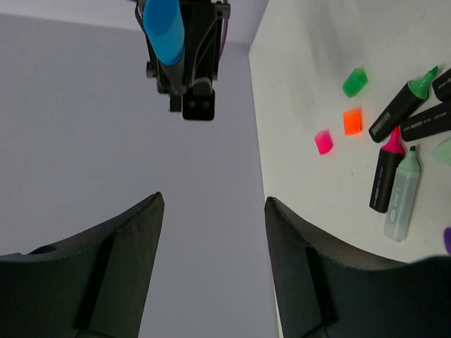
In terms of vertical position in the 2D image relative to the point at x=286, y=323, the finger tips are further up.
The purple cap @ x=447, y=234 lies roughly 23 centimeters from the fingertips.
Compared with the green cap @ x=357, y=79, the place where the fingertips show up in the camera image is lower.
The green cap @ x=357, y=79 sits 31 centimeters from the gripper's fingertips.
